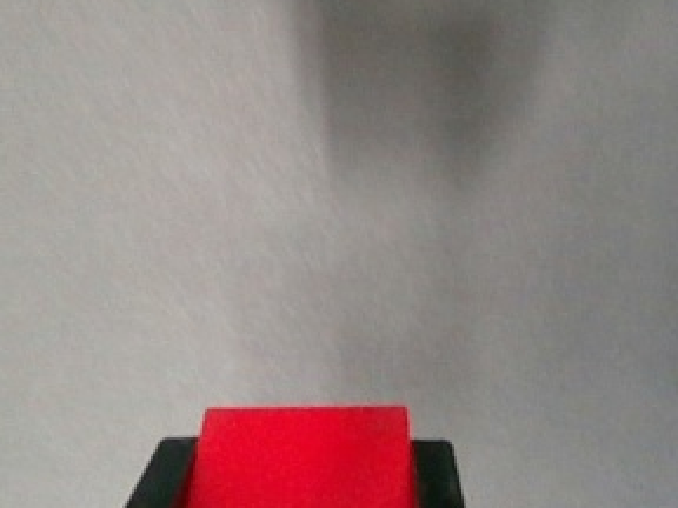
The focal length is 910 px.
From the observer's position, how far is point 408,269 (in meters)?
0.226

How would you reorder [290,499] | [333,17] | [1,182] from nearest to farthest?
[290,499]
[333,17]
[1,182]

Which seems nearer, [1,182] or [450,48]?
[450,48]

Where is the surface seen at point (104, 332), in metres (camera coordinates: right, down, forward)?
(-0.061, 0.020, 0.240)

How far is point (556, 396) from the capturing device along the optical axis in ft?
0.813

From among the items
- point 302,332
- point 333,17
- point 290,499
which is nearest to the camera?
point 290,499

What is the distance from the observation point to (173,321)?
0.237 meters

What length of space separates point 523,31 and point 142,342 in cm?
12.6

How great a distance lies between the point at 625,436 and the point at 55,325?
15.7 cm

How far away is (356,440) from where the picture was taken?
14.3 centimetres

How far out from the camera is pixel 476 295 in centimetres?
23.0

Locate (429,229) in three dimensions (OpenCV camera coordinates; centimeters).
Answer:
(2.2, -0.6, 21.9)

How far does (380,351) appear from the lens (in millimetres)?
241

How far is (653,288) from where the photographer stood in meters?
0.227

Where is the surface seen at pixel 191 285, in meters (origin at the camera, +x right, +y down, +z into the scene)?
(-0.037, 0.008, 0.231)

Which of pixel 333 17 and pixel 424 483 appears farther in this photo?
pixel 333 17

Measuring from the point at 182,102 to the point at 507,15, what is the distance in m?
0.073

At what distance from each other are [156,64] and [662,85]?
4.32 inches

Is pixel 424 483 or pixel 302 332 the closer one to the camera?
pixel 424 483

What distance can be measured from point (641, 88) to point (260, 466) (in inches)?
4.61

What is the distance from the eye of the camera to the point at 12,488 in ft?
0.900

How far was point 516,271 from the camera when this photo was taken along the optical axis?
226mm
